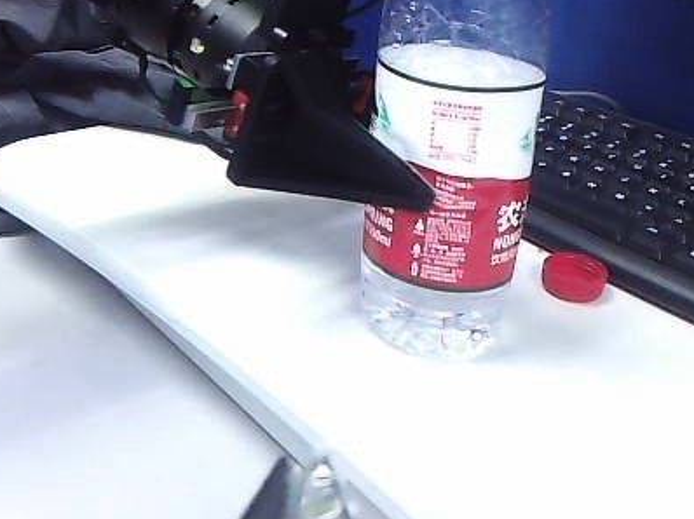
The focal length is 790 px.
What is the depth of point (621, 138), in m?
0.532
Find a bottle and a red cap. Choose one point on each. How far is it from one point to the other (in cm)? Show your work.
Bottle: at (462, 91), depth ≈ 29.8 cm
Red cap: at (574, 277), depth ≈ 40.4 cm
Gap in the image plane ≈ 11.0 cm
Depth gap = 40.4 − 29.8 = 10.6 cm
Distance = √(gap in the image plane² + depth gap²) = √(11.0² + 10.6²) = 15.3 cm
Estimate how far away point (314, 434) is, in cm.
31.1
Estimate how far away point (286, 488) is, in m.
0.089
